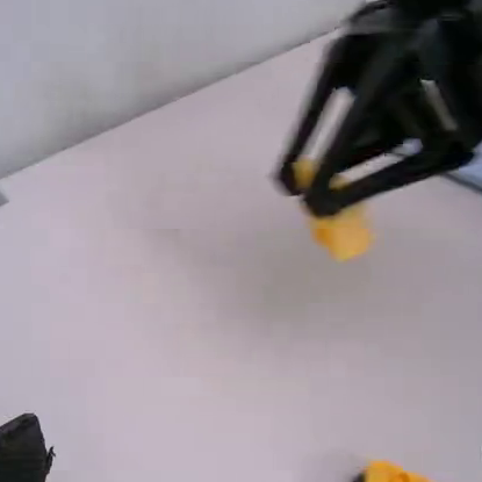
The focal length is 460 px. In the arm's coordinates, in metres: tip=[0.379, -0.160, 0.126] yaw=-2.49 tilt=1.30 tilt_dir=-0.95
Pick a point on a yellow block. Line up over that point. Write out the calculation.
Yellow block: pixel (343, 234)
Going straight down, the gripper lands: below the image
Offset right in the image: about 0.044 m
Offset up in the image: about 0.132 m
Image right, in the arm's axes = (cos(yaw), sin(yaw)) = (cos(-2.49), sin(-2.49)) = (-0.795, -0.606)
Image up, in the arm's axes = (-sin(yaw), cos(yaw)) = (0.606, -0.795)
Move = offset right * image right + offset up * image up = 0.044 * (-0.795, -0.606) + 0.132 * (0.606, -0.795) = (0.045, -0.132) m
New position = tip + move = (0.379, -0.160) + (0.045, -0.132) = (0.424, -0.292) m
Length of the move = sqrt(0.045^2 + (-0.132)^2) = 0.139 m
Lined up already (within 0.02 m)? 0.139 >= 0.02, so no
